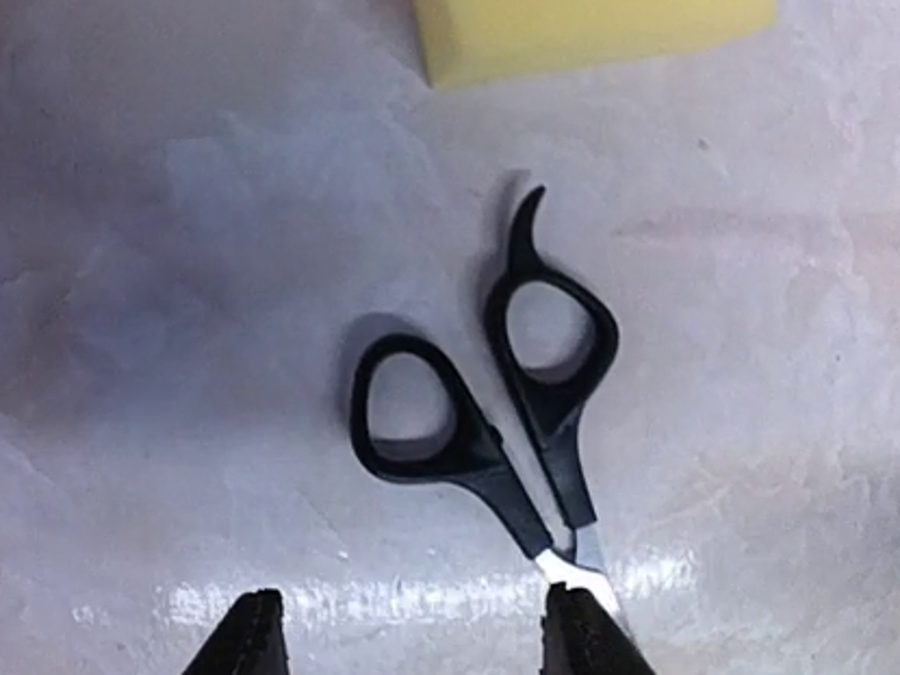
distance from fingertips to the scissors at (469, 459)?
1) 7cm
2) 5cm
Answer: 1
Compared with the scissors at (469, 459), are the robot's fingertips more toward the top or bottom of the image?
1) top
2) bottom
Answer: 2
